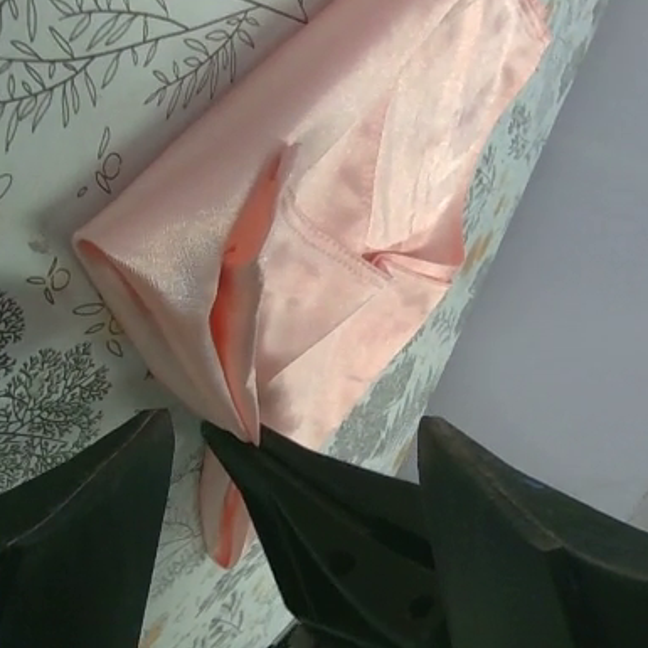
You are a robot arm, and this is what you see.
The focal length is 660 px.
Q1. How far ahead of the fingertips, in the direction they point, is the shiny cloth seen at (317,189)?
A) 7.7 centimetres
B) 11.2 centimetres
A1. B)

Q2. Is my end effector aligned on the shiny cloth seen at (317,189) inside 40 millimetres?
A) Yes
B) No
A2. A)

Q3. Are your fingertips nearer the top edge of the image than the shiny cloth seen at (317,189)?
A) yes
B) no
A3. B)

